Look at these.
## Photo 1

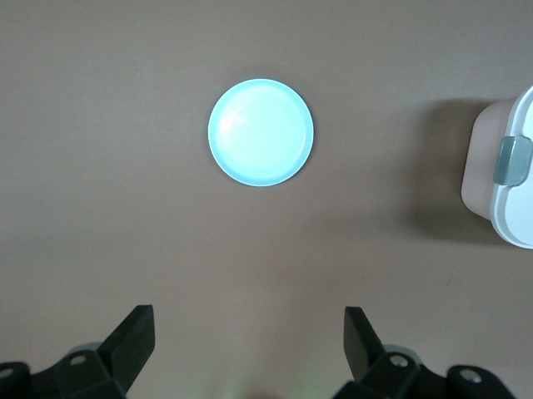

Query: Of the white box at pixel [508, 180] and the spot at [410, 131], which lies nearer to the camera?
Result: white box at pixel [508, 180]
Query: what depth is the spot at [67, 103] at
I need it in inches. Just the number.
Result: 23.0
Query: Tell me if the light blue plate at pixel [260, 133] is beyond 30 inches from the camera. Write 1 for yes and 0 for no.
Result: 0
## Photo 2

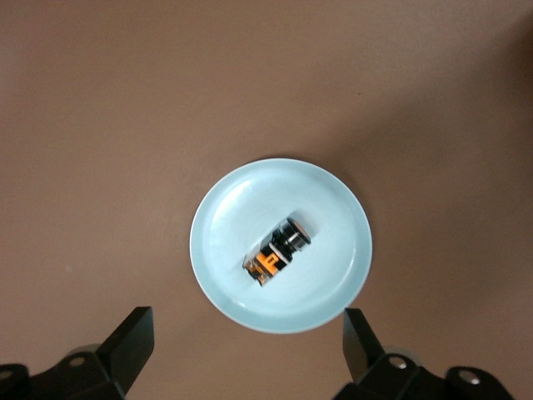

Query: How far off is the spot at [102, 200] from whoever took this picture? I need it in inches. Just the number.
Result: 13.5
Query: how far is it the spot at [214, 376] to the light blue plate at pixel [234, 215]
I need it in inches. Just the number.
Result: 7.8
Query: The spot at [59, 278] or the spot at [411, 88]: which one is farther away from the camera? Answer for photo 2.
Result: spot at [59, 278]
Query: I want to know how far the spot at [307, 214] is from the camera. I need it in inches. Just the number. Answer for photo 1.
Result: 23.9
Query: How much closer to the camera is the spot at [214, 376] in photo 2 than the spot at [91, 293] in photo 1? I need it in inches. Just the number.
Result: 11.0
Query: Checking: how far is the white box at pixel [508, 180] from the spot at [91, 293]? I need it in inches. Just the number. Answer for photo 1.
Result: 29.8
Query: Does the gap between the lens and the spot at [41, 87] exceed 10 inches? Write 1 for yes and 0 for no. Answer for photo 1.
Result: 1
